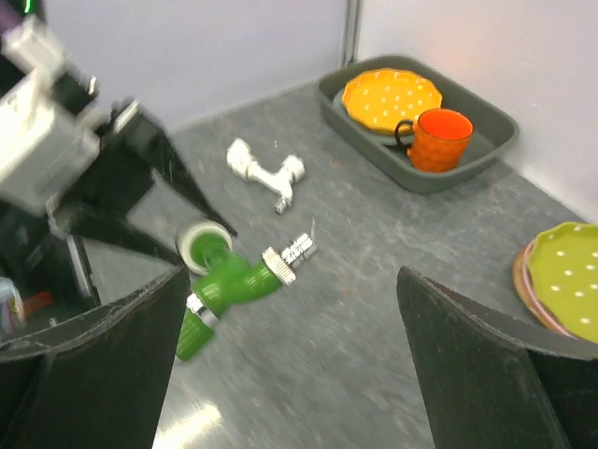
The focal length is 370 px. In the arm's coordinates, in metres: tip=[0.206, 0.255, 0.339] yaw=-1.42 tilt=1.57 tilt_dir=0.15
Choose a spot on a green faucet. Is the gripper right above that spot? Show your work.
Green faucet: pixel (231, 282)
Spot straight below the gripper: (292, 436)
Gap right in the image ≈ -0.034 m
Gap up in the image ≈ 0.026 m
Image right, in the arm's axes = (cos(yaw), sin(yaw)) = (cos(-1.42), sin(-1.42)) = (0.150, -0.989)
Image up, in the arm's axes = (-sin(yaw), cos(yaw)) = (0.989, 0.150)
Move = gap right × image right + gap up × image up = -0.034 × (0.150, -0.989) + 0.026 × (0.989, 0.150) = (0.021, 0.038) m
Target = tip + move = (0.206, 0.255) + (0.021, 0.038) = (0.227, 0.293) m
Distance to move = √(0.021² + 0.038²) = 0.043 m
Lined up (within 0.02 m)? 0.043 ≥ 0.02, so no
